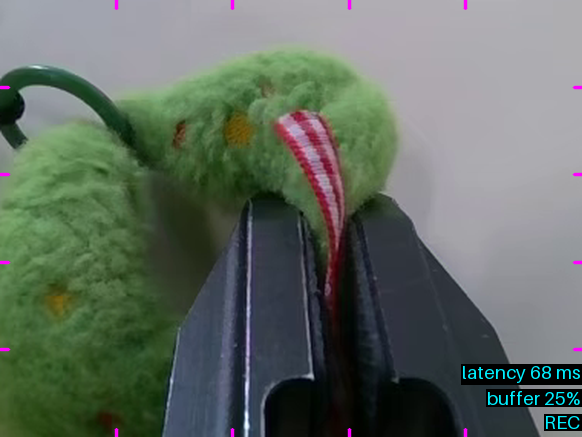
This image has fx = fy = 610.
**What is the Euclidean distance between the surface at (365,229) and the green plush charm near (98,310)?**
0.036 meters.

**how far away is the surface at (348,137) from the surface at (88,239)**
0.039 meters.

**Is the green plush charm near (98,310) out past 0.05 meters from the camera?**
Yep.

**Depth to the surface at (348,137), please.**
0.087 meters.

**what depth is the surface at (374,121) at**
0.091 meters.

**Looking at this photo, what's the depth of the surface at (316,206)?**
0.081 meters.

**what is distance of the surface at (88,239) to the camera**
0.081 meters.

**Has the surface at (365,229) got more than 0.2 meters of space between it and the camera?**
Nope.

